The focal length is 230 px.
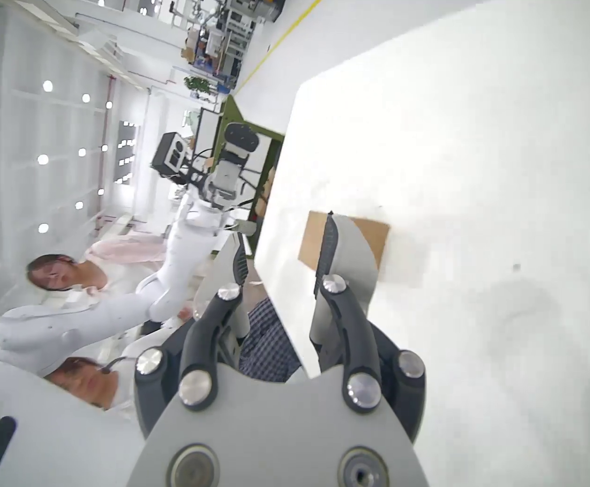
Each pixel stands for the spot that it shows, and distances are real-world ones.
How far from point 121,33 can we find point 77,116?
2.197 m

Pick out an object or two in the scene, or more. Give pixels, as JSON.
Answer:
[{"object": "carton", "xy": [371, 239]}]

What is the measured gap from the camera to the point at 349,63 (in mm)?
418

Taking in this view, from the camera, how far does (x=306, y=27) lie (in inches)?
77.79

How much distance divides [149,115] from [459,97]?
754.7 cm

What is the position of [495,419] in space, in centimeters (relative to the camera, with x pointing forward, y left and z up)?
(17.5, -16.9, -14.9)

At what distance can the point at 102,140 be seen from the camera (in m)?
5.490

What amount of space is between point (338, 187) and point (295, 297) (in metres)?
0.269

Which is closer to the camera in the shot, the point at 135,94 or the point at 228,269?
the point at 228,269

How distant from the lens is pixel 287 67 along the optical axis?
2310 millimetres

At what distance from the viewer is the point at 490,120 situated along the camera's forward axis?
0.199 meters

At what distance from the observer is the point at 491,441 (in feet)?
0.571

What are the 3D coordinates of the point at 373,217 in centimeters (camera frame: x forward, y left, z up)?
(32.9, -11.5, 3.8)

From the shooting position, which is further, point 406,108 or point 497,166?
point 406,108

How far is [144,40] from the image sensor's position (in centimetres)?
377.5

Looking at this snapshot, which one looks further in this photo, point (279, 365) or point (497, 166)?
point (279, 365)

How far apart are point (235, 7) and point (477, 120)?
4.302 metres

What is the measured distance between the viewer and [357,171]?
0.372 meters
